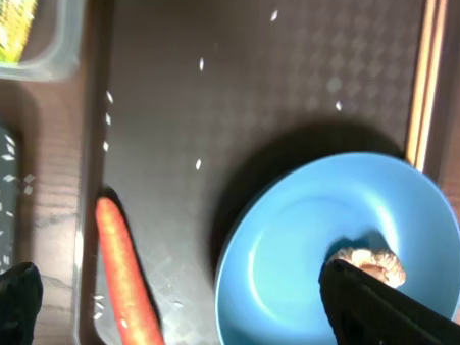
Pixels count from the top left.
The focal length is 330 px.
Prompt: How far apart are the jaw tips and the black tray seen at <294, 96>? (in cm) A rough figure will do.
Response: Approx. 21 centimeters.

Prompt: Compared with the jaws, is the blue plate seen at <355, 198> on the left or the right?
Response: Right.

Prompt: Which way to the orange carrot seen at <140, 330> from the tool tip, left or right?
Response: Left.

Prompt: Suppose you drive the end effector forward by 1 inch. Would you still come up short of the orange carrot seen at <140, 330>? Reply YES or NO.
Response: YES.

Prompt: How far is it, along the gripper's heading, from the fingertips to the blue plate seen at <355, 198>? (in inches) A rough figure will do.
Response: Approx. 6 inches.

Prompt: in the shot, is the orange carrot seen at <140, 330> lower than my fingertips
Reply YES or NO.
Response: YES.

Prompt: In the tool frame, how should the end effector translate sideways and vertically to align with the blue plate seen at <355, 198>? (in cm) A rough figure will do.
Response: 15 centimeters right; 8 centimeters down.

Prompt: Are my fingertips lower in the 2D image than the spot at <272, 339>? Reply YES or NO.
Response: NO.

